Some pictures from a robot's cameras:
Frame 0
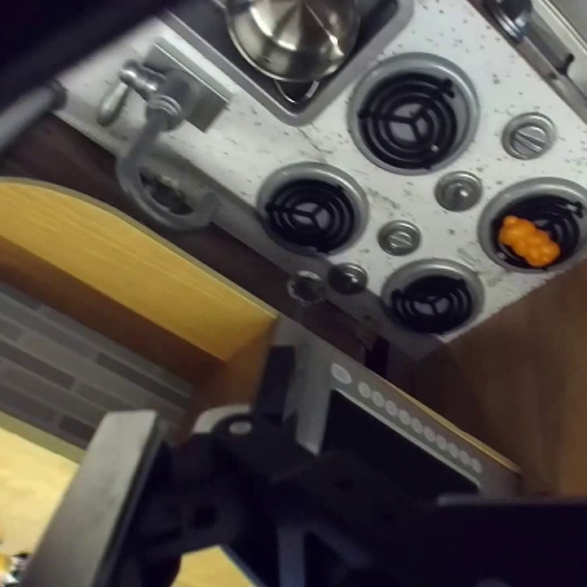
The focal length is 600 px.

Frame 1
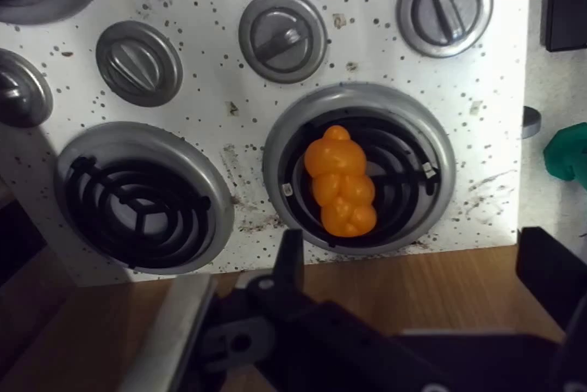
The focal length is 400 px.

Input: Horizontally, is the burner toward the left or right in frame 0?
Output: Right.
